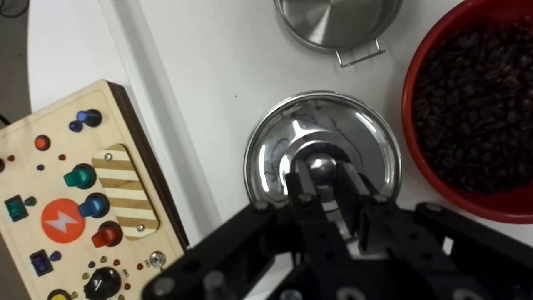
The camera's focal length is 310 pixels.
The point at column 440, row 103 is 0.8 inches above the table.
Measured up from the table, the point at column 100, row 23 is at 0.0 inches.
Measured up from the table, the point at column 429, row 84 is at 0.8 inches.
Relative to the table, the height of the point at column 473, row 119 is 0.7 inches.
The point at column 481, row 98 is 0.7 inches above the table.
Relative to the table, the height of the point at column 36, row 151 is 1.0 inches.
